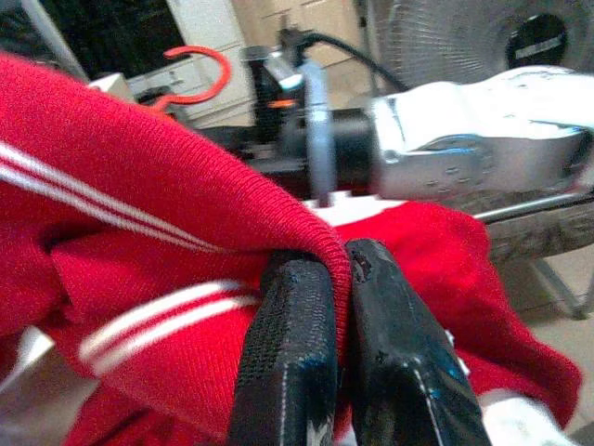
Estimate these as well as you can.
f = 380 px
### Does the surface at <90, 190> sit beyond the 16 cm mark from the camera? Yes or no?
No.

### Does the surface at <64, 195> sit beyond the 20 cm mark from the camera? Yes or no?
No.

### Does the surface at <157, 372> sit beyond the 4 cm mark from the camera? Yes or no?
Yes.

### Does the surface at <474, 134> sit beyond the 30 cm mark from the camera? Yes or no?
No.

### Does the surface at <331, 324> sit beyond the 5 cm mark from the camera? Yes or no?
Yes.

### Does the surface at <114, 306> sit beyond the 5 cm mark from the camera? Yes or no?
Yes.

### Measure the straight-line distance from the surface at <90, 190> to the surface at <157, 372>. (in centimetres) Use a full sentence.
The segment joining the surface at <90, 190> and the surface at <157, 372> has a length of 5.1 cm.

